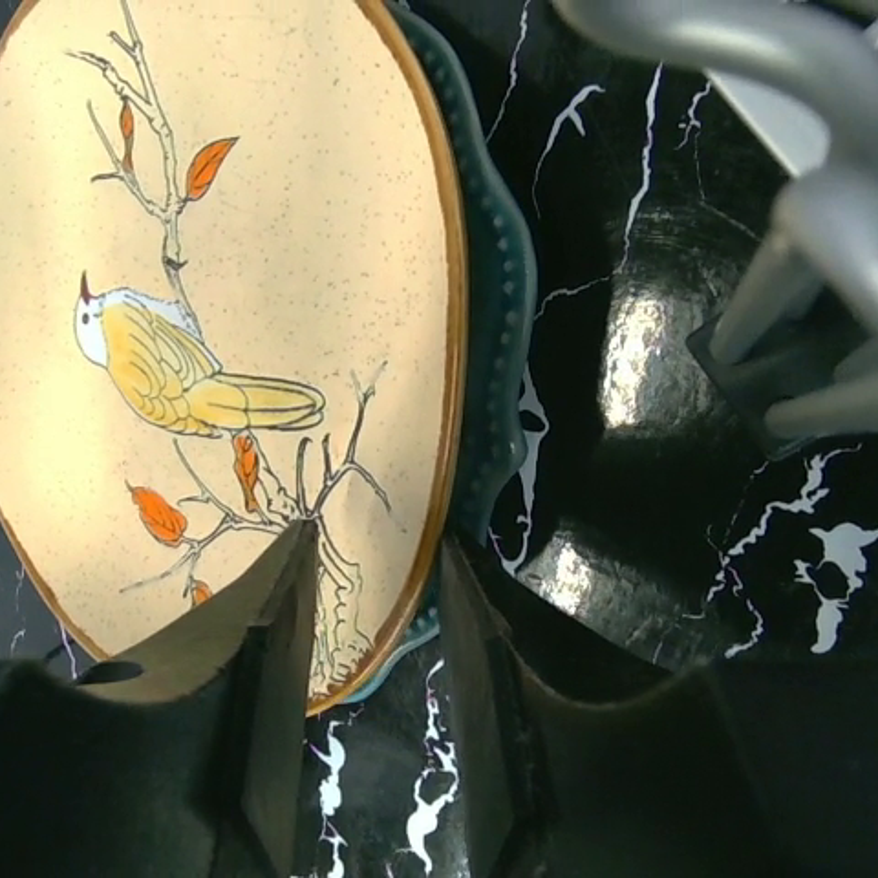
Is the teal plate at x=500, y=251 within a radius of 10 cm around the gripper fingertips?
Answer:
Yes.
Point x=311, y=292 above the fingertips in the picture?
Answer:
Yes.
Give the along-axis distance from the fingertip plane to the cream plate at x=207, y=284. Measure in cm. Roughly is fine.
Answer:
Close to 7 cm.
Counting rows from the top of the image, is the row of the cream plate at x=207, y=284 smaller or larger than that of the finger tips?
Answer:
The row number is smaller for the cream plate at x=207, y=284.
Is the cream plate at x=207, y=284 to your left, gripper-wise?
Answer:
Yes.
